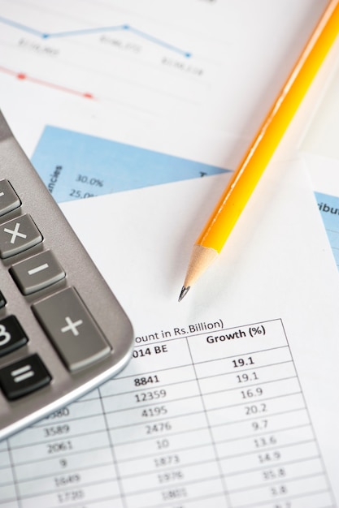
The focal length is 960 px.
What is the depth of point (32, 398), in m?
0.23
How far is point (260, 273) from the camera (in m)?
0.27
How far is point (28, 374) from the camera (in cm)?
23.5
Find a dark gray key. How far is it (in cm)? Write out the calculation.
Position in the image: (71, 329)
Endpoints: (49, 296), (93, 362)
Apparent size = √((93 - 49)² + (362 - 296)²) = 79 px
Actual size ≈ 2.0 cm
Distance from the camera = focal length × actual size / apparent size = 960 × 2.0 / 79 = 24.3 cm
